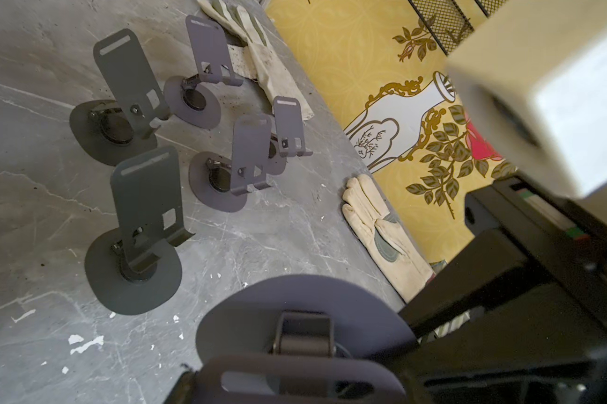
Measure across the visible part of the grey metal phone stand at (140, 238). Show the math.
True size ≈ 14.9 cm
Opposite edges: (121, 314), (165, 147)
Size in the image = √((165 − 121)² + (314 − 147)²) = 173 px
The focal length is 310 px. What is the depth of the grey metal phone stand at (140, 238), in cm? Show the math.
Distance = focal length × true size ÷ size in the image = 310 × 14.9 ÷ 173 = 26.7 cm
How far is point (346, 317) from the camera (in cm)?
10.7
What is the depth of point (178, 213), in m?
0.27
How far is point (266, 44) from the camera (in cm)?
61.9
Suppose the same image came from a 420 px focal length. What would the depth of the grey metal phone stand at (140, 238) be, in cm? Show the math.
Distance = focal length × true size ÷ size in the image = 420 × 14.9 ÷ 173 = 36.2 cm
